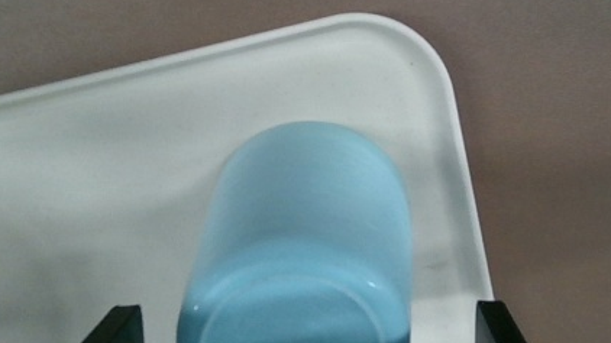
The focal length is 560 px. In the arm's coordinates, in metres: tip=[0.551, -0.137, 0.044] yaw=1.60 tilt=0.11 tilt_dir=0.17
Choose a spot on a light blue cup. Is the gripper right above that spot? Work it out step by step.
Light blue cup: pixel (293, 337)
Going straight down, the gripper lands at: (312, 313)
Error right in the picture ≈ -0.002 m
Error up in the picture ≈ 0.015 m (measured parallel to the ground, though from here the point appears below the landing spot)
Picture right, in the arm's axes = (cos(yaw), sin(yaw)) = (cos(1.60), sin(1.60)) = (-0.029, 1.000)
Picture up, in the arm's axes = (-sin(yaw), cos(yaw)) = (-1.000, -0.029)
Move = error right * picture right + error up * picture up = -0.002 * (-0.029, 1.000) + 0.015 * (-1.000, -0.029) = (-0.015, -0.002) m
New position = tip + move = (0.551, -0.137) + (-0.015, -0.002) = (0.536, -0.139) m
Length of the move = sqrt((-0.015)^2 + (-0.002)^2) = 0.015 m
Lined up (within 0.02 m)? 0.015 < 0.02, so yes
